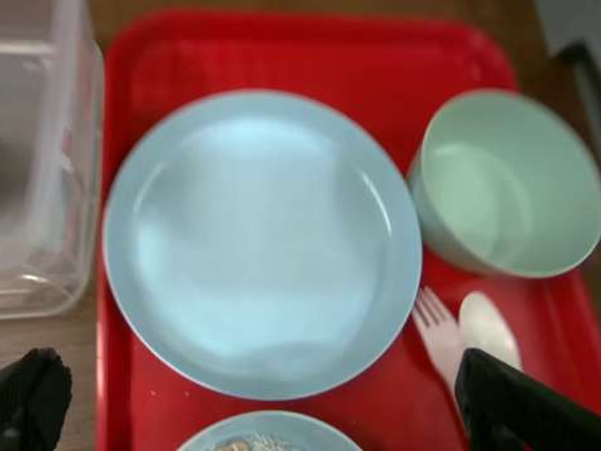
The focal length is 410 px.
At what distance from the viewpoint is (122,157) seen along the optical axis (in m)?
0.246

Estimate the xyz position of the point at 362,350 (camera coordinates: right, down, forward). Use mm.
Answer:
(34, 70, 231)

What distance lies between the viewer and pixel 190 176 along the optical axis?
25.4cm

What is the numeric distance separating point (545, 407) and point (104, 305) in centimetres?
19.8

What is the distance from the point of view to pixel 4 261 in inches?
8.23

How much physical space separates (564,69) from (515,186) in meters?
0.146

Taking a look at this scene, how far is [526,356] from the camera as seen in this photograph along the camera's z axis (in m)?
0.269

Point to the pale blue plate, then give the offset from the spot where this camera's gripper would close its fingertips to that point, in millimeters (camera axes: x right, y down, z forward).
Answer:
[263,238], offset (-14, -26, 158)

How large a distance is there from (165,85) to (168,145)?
5.2 cm

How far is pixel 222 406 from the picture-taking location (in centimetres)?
21.8

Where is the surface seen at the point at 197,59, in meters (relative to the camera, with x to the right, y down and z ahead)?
(-0.075, -0.120, 0.287)

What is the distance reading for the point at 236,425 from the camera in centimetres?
19.1

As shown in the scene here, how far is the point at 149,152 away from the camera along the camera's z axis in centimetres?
24.5

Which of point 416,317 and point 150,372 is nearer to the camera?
point 150,372

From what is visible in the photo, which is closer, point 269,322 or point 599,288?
point 269,322

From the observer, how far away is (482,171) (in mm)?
305

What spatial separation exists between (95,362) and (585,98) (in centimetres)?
41.7

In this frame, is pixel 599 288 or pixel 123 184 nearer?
pixel 123 184
